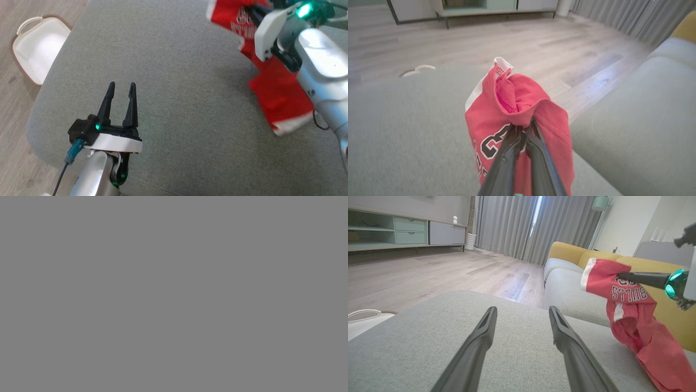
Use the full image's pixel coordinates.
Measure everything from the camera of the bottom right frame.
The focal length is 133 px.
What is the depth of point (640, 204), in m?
1.644
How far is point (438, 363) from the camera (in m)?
0.194
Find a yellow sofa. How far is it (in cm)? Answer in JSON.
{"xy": [565, 252], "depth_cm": 261.6}
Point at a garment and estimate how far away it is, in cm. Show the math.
Location: (631, 305)
Endpoints: (618, 341), (655, 317)
Size in pixels = √((655 - 618)² + (341 - 317)²) = 44 px
Physical size ≈ 8.6 cm
Distance = focal length × physical size / size in pixels = 133 × 8.6 / 44 = 26.0 cm
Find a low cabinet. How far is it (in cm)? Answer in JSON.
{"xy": [410, 231], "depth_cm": 152.1}
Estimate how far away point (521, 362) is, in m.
0.226
